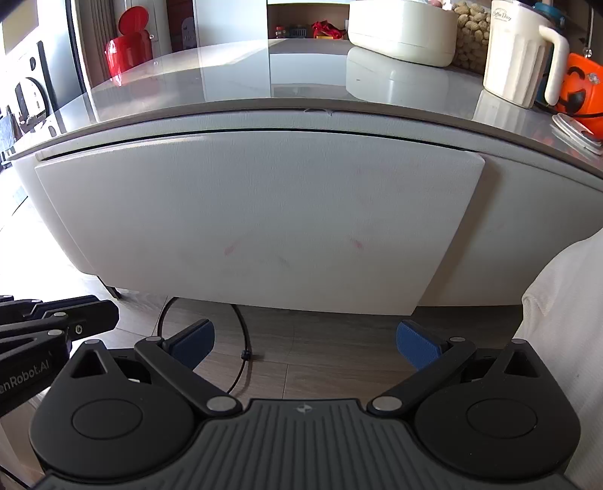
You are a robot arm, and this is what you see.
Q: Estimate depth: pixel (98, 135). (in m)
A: The estimated depth of pixel (98, 135) from the camera is 0.155 m.
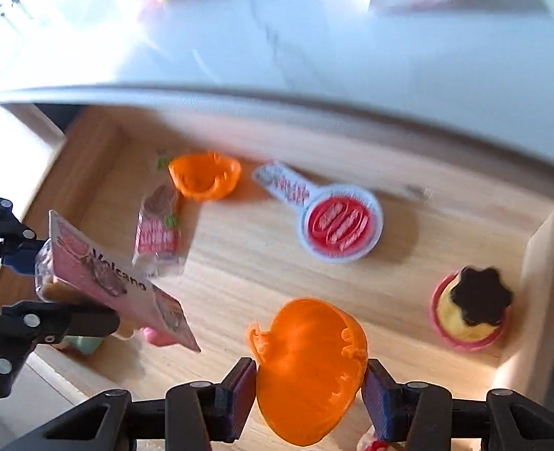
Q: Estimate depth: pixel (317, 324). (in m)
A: The estimated depth of pixel (317, 324) from the camera is 0.113 m.
